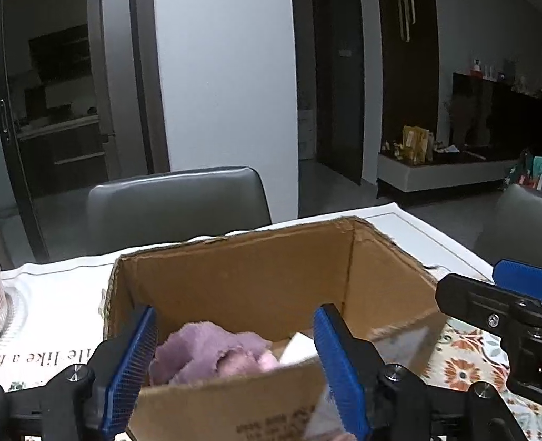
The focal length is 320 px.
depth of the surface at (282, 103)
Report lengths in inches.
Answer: 54.2in.
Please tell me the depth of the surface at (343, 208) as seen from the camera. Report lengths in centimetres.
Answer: Roughly 252.9cm.
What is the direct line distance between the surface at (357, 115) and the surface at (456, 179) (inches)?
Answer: Approximately 42.1in.
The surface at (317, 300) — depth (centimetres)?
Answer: Roughly 34.3cm from the viewpoint.
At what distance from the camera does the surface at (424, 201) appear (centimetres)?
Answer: Around 250.3cm.
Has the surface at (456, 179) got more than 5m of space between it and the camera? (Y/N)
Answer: N.
